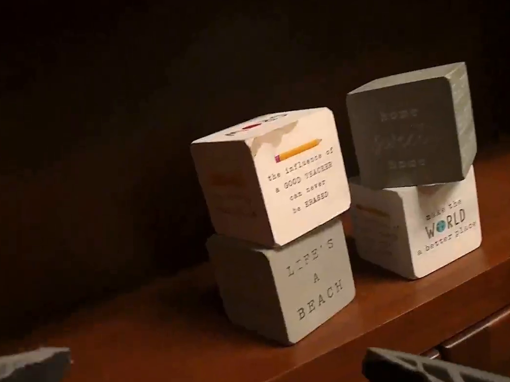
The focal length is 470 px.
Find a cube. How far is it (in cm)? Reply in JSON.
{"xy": [280, 292], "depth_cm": 32.0}
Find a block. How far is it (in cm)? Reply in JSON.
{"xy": [272, 175], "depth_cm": 30.0}
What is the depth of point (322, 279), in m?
0.34
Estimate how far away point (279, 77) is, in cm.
57.1
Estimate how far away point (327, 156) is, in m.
0.32
